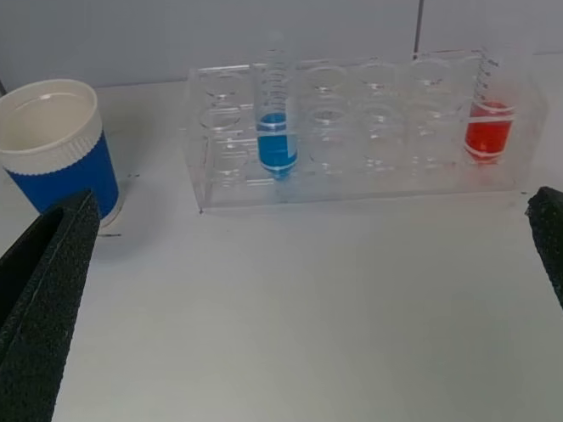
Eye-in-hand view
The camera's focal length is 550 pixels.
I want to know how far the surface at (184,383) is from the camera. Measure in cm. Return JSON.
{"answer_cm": 33.0}
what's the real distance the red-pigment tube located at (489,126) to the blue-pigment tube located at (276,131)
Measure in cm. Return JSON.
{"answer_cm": 14.3}
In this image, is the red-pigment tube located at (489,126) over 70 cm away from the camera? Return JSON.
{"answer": false}
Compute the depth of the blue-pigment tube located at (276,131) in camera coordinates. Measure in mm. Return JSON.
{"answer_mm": 375}
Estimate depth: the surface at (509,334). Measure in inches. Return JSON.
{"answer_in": 13.2}
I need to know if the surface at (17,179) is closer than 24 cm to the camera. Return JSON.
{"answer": false}
